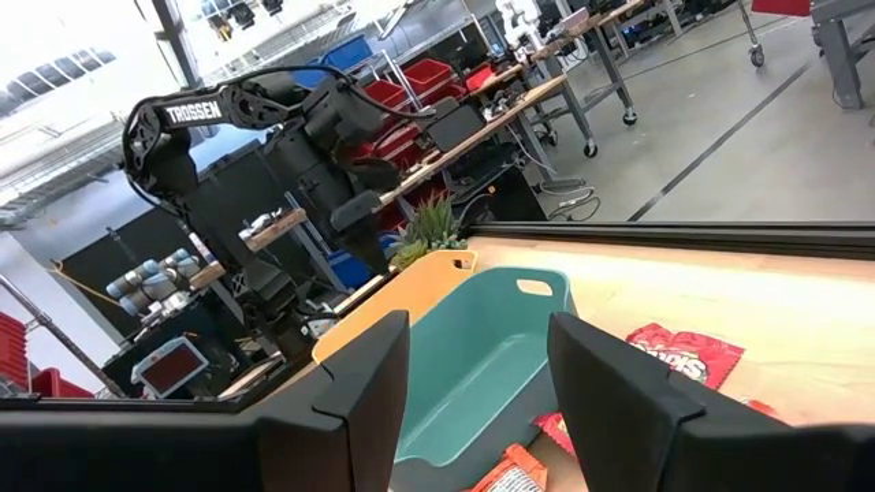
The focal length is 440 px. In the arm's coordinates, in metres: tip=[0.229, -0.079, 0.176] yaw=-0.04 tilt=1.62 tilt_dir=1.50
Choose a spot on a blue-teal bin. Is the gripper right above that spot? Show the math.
Blue-teal bin: pixel (479, 383)
Where the gripper would land: below the image
Error right in the image: about -0.087 m
Error up in the image: about 0.268 m
Image right, in the arm's axes = (cos(yaw), sin(yaw)) = (cos(-0.04), sin(-0.04)) = (0.999, -0.040)
Image up, in the arm's axes = (-sin(yaw), cos(yaw)) = (0.040, 0.999)
Move = error right * image right + error up * image up = -0.087 * (0.999, -0.040) + 0.268 * (0.040, 0.999) = (-0.076, 0.271) m
Target = tip + move = (0.229, -0.079) + (-0.076, 0.271) = (0.153, 0.192) m
Length of the move = sqrt((-0.076)^2 + 0.271^2) = 0.281 m
Lined up (within 0.02 m)? 0.281 >= 0.02, so no
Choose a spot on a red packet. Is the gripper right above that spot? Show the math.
Red packet: pixel (697, 354)
Where the gripper would land: below the image
Error right in the image: about 0.081 m
Error up in the image: about 0.173 m
Image right, in the arm's axes = (cos(yaw), sin(yaw)) = (cos(-0.04), sin(-0.04)) = (0.999, -0.040)
Image up, in the arm's axes = (-sin(yaw), cos(yaw)) = (0.040, 0.999)
Move = error right * image right + error up * image up = 0.081 * (0.999, -0.040) + 0.173 * (0.040, 0.999) = (0.088, 0.170) m
Target = tip + move = (0.229, -0.079) + (0.088, 0.170) = (0.317, 0.091) m
Length of the move = sqrt(0.088^2 + 0.170^2) = 0.191 m
Lined up (within 0.02 m)? 0.191 >= 0.02, so no
